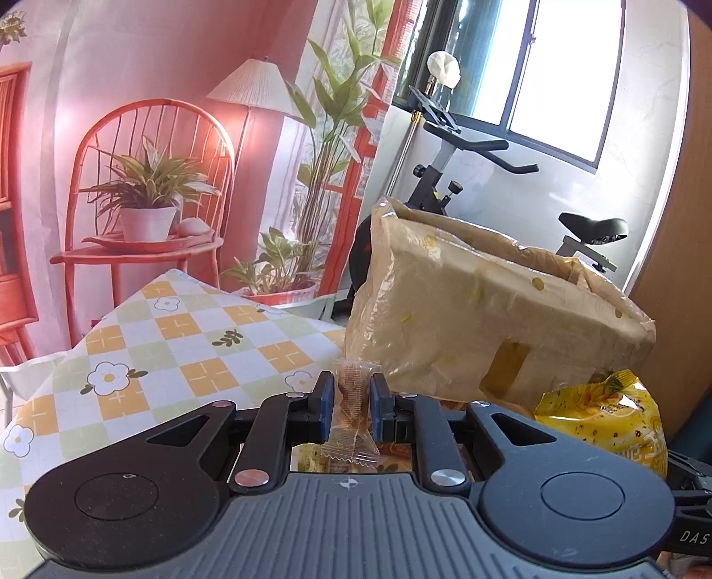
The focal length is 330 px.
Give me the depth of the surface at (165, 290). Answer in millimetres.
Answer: 487 millimetres
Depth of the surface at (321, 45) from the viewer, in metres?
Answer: 0.690 metres
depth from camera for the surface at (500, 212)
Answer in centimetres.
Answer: 128.8 centimetres
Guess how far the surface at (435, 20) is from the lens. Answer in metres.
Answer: 1.318 metres
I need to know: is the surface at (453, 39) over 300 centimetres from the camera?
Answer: No
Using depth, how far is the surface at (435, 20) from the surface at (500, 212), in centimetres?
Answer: 120.1 centimetres
